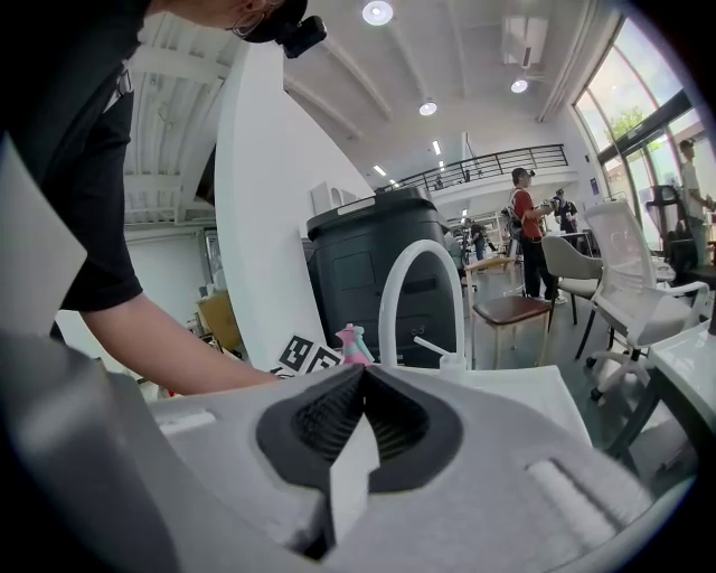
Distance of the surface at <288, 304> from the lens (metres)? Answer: 0.553 m
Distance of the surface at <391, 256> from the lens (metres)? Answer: 0.573 m
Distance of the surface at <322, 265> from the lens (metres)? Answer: 0.677 m
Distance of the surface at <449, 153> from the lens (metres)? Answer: 4.693 m
